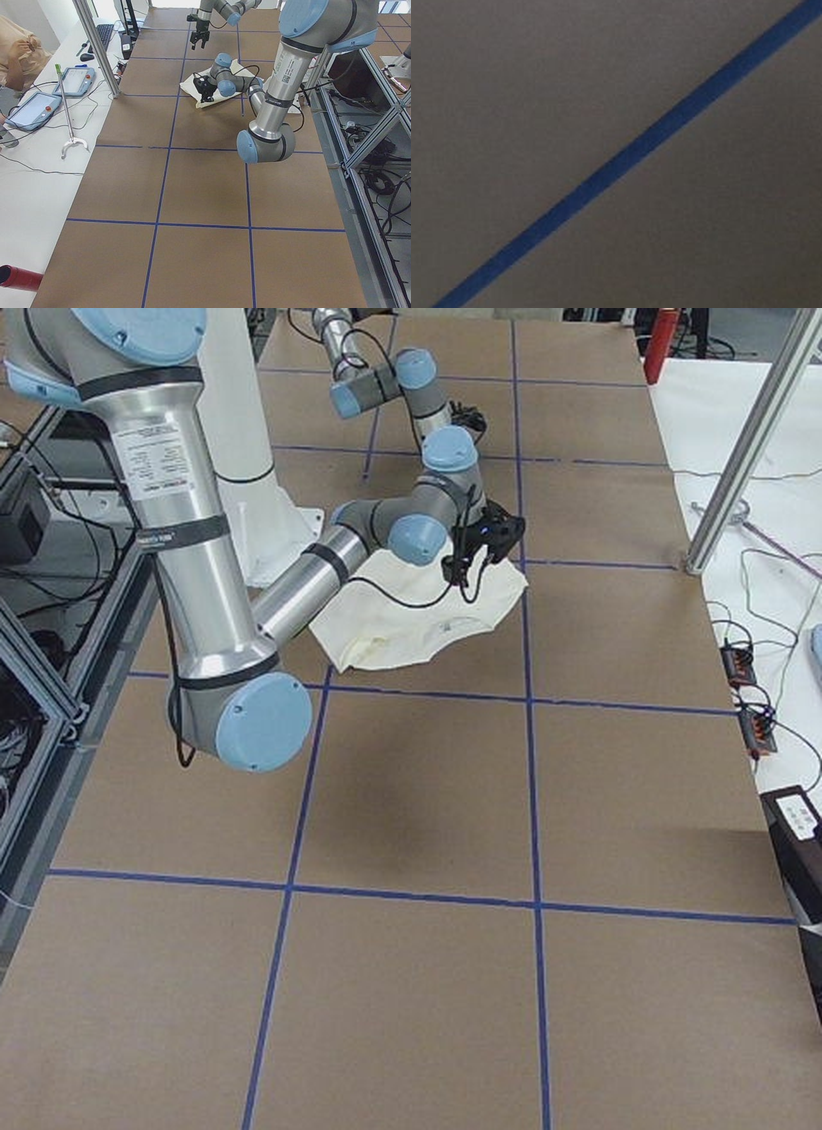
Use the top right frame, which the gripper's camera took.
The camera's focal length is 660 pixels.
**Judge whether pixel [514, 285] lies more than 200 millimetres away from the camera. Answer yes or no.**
Yes

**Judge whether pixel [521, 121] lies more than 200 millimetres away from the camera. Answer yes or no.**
Yes

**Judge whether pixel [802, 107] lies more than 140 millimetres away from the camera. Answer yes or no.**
Yes

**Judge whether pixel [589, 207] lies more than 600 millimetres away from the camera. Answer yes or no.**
No

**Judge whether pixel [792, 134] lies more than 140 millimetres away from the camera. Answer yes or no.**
Yes

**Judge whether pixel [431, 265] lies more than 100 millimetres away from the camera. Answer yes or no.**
Yes

